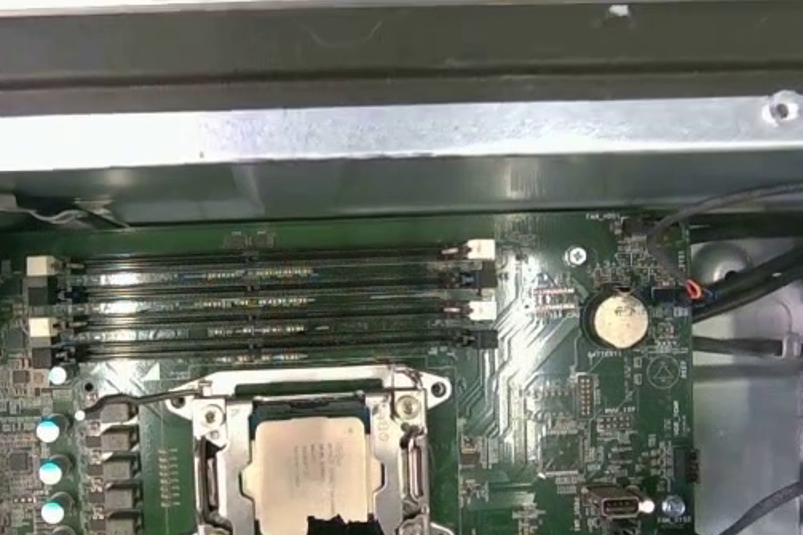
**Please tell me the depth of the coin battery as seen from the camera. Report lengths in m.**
0.228

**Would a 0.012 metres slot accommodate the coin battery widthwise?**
No

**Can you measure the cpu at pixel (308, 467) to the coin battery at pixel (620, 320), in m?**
0.125

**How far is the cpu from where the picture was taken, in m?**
0.225

